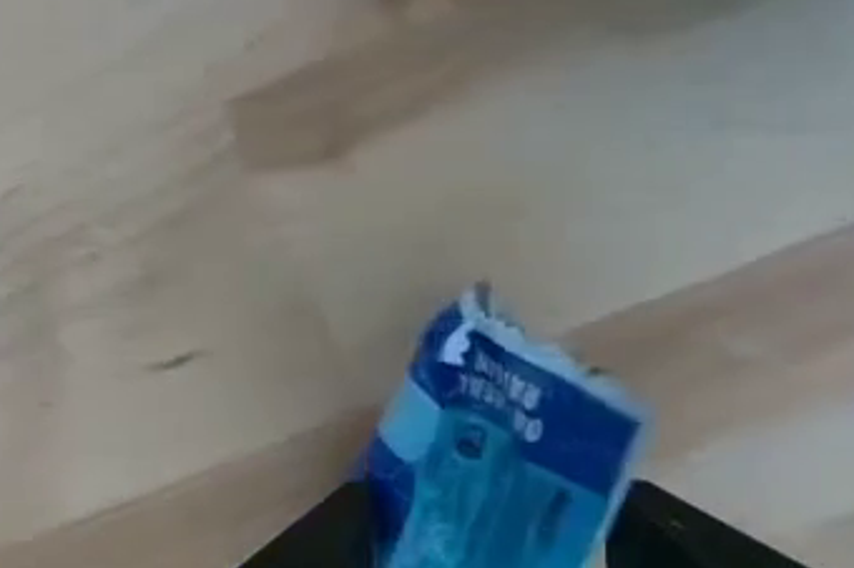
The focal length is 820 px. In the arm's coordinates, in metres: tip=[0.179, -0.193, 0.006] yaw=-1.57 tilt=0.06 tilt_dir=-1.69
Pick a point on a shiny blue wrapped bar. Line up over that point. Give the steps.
Shiny blue wrapped bar: at (486, 539)
Going straight down, the gripper lands at: (486, 501)
Offset right in the picture ≈ -0.001 m
Offset up in the picture ≈ 0.000 m
Picture right, in the arm's axes = (cos(yaw), sin(yaw)) = (cos(-1.57), sin(-1.57)) = (0.001, -1.000)
Picture up, in the arm's axes = (-sin(yaw), cos(yaw)) = (1.000, 0.001)
Move = offset right × picture right + offset up × picture up = -0.001 × (0.001, -1.000) + 0.000 × (1.000, 0.001) = (0.000, 0.001) m
New position = tip + move = (0.179, -0.193) + (0.000, 0.001) = (0.179, -0.192) m
Length of the move = √(0.000² + 0.001²) = 0.001 m
Lined up to begin with (within 0.02 m)? 0.001 < 0.02, so yes
